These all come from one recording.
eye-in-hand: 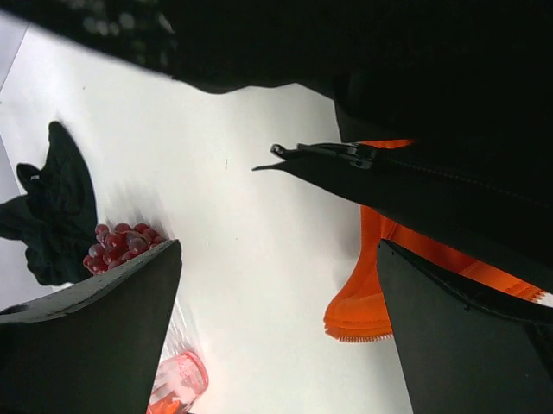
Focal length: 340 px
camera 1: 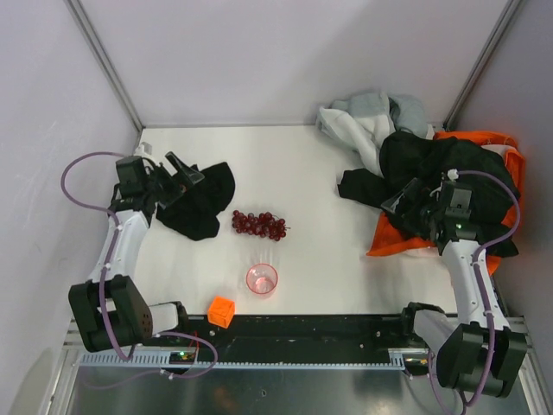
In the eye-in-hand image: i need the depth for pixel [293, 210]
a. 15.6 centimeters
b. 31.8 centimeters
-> b
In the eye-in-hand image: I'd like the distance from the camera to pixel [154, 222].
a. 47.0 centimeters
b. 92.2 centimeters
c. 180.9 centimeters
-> a
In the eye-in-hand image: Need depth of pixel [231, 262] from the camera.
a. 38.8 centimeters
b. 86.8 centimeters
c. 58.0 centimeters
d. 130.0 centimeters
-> a
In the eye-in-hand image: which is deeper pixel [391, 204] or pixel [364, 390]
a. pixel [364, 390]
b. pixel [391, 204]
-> a
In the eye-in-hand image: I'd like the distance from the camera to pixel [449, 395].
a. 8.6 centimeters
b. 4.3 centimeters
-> a
